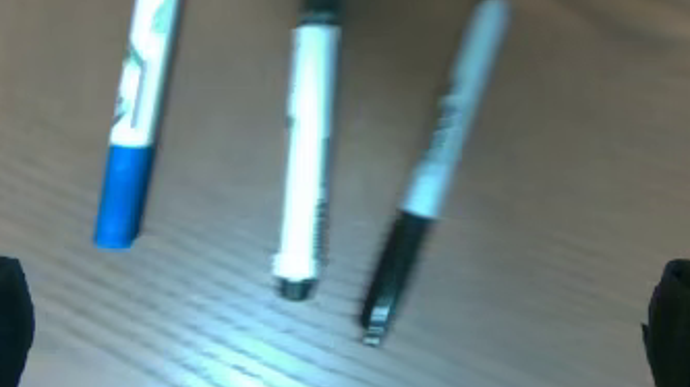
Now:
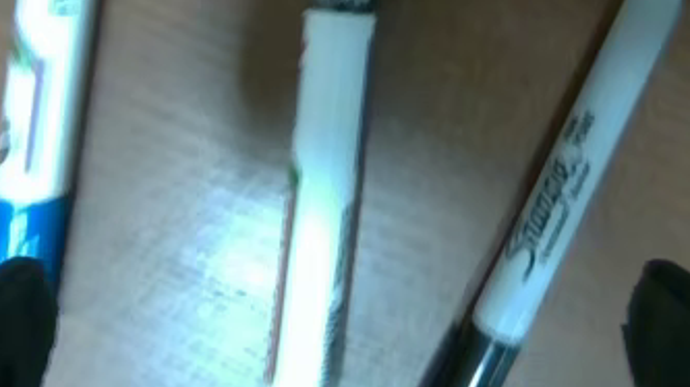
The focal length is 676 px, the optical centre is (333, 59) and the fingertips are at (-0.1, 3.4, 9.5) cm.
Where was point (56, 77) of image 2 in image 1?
[152, 72]
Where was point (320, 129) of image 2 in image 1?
[307, 92]
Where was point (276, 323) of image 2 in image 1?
[284, 214]
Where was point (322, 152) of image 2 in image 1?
[309, 105]
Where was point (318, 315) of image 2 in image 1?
[309, 205]
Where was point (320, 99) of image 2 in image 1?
[308, 74]
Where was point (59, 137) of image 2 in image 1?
[151, 108]
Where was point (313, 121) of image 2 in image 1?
[303, 87]
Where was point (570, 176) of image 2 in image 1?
[450, 115]
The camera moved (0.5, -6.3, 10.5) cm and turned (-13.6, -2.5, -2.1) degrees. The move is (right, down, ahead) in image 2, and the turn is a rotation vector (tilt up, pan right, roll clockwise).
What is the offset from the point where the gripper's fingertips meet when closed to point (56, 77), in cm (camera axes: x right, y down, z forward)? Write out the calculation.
Match in image 1: (152, 72)
Lens distortion: small
Corrected for the turn = (152, 72) rotated by (13.6, 2.5, 2.1) degrees = (182, -96)
Parallax in y = -96 - 77 = -173 px
Pixels from centre = -96 - 59 = -155 px
Depth = (focal length × move down - pixels from centre × move ahead) / parallax = (676 × (-6.3) - (-155) × 10.5) / (-173) = (-4258.8 - (-1627.5)) / (-173) = -2631.3 / (-173) = 15.2 cm
Right of the camera = (x - centre x) × depth / focal length = (56 - 333) × 15.2 / 676 = -6.2 cm
Down from the camera = (y - centre y) × depth / focal length = (77 - 59) × 15.2 / 676 = 0.4 cm
Offset = (right, down, depth) - fingertips = (-6.2, 0.4, 15.2) - (-0.1, 3.4, 9.5) = (-6.1, -3.0, 5.7) cm
Between the fingers? no
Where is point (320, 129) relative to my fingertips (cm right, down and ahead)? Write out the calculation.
Match in image 1: (307, 92)
Lens distortion: small
Corrected for the turn = (307, 92) rotated by (13.6, 2.5, 2.1) degrees = (338, -70)
Parallax in y = -70 - 129 = -199 px
Pixels from centre = -70 - 59 = -129 px
Depth = (focal length × move down - pixels from centre × move ahead) / parallax = (676 × (-6.3) - (-129) × 10.5) / (-199) = (-4258.8 - (-1354.5)) / (-199) = -2904.3 / (-199) = 14.6 cm
Right of the camera = (x - centre x) × depth / focal length = (320 - 333) × 14.6 / 676 = -0.3 cm
Down from the camera = (y - centre y) × depth / focal length = (129 - 59) × 14.6 / 676 = 1.5 cm
Offset = (right, down, depth) - fingertips = (-0.3, 1.5, 14.6) - (-0.1, 3.4, 9.5) = (-0.2, -1.9, 5.1) cm
Between the fingers? no
